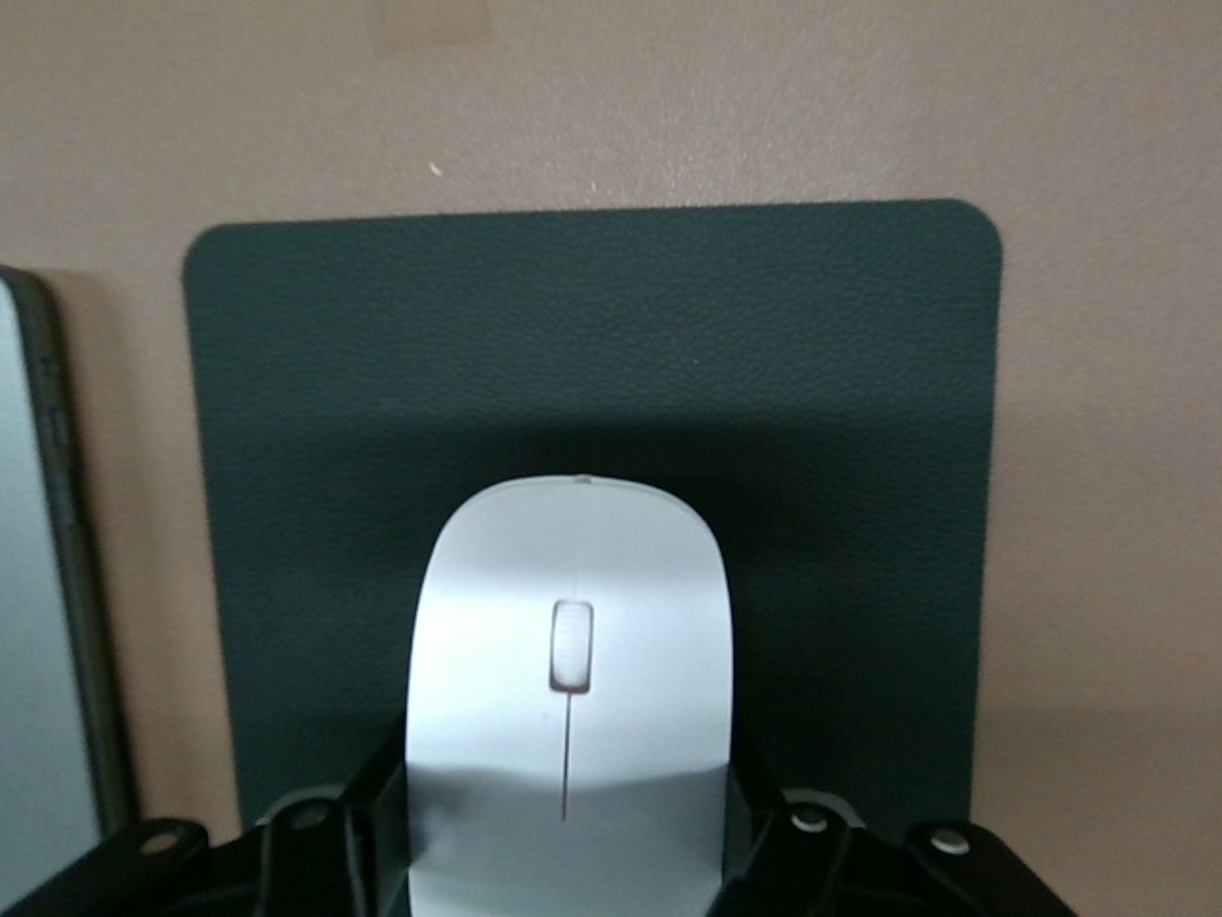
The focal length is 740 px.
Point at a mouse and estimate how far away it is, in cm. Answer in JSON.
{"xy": [566, 746], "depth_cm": 13.3}
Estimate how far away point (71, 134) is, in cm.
14.6
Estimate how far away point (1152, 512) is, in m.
0.144
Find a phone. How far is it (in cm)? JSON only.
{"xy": [65, 774], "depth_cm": 15.6}
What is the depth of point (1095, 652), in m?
0.148
